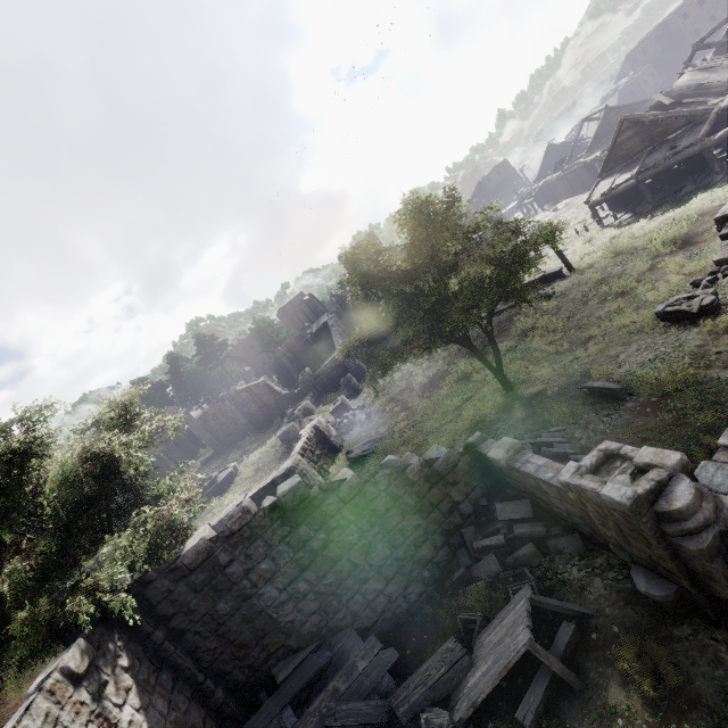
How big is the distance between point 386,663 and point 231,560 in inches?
172

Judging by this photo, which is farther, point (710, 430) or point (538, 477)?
point (710, 430)

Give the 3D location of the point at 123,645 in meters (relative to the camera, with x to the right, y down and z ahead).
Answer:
(-4.94, 5.78, 7.48)

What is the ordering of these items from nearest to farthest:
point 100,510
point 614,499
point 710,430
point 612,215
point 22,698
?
point 614,499 → point 710,430 → point 100,510 → point 22,698 → point 612,215

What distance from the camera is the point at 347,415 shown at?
26453 millimetres

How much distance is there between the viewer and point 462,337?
16.6 metres

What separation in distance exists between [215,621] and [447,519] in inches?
248

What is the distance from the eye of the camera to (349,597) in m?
9.35

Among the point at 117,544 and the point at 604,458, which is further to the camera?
the point at 117,544

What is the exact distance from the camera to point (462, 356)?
23.6 metres

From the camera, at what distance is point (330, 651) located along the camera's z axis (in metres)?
8.95

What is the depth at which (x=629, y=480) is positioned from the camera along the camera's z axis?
588 centimetres

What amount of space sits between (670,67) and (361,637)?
83.0 meters

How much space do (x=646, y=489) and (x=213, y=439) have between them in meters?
43.6

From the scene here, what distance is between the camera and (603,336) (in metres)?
16.3

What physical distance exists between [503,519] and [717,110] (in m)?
30.3

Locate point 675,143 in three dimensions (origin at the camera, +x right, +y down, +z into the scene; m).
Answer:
(21.34, -15.10, 24.97)

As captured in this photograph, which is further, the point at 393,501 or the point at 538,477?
the point at 393,501

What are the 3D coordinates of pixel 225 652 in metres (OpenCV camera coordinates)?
(-3.26, 6.80, 8.58)

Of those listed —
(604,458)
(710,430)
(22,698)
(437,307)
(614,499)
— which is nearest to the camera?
(614,499)

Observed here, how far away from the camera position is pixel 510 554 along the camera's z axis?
935 centimetres

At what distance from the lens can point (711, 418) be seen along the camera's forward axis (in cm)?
938

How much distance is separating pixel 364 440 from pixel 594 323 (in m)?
13.9
